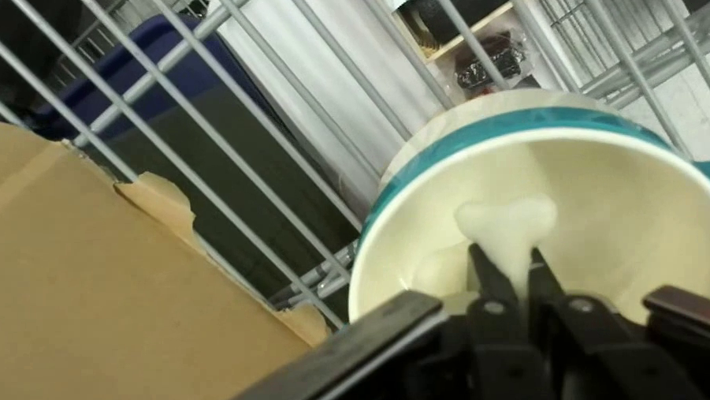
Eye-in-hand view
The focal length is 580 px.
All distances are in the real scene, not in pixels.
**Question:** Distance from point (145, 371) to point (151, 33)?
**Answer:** About 0.497 m

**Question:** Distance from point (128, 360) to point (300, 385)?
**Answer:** About 0.138 m

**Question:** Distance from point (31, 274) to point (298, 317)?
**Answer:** About 0.109 m

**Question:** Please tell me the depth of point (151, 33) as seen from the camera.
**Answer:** About 0.636 m

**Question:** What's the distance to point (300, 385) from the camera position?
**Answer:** About 0.103 m

